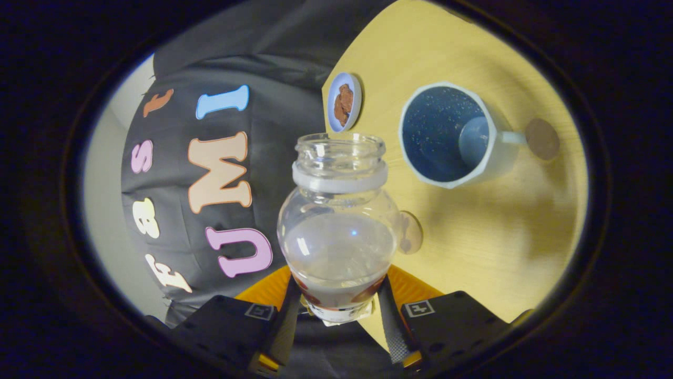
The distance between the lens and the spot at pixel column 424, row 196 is 22 centimeters.
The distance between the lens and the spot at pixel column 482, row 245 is 13 centimeters.
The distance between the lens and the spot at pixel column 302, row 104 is 67 centimeters.
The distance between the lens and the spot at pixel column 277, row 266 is 71 centimeters.
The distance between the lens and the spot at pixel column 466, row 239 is 15 centimeters.
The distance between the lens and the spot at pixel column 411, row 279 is 10 centimeters.
